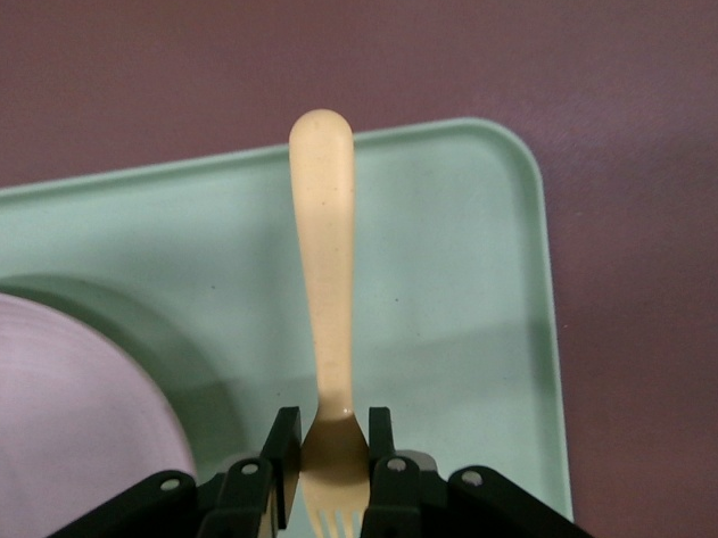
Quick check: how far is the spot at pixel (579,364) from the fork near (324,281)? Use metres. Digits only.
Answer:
0.153
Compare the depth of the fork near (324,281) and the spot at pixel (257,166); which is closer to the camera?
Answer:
fork near (324,281)
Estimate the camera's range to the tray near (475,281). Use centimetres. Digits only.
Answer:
21.2
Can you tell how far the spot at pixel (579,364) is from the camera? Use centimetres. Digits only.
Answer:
22.0
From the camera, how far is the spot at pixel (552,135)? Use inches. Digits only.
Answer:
8.1
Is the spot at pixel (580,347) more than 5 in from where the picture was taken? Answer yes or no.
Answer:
Yes
